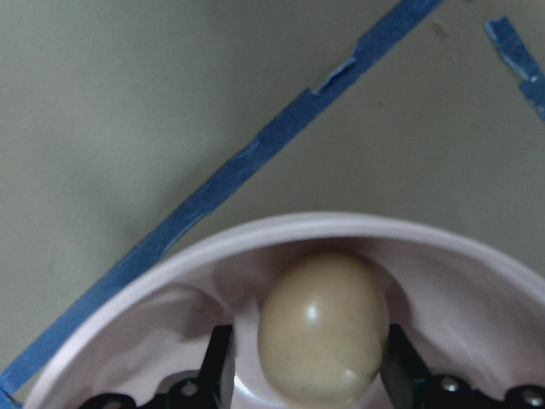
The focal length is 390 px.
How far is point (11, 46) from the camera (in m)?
0.130
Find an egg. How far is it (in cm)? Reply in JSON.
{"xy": [322, 334], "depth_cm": 12.1}
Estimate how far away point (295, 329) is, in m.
0.123
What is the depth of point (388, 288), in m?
0.150
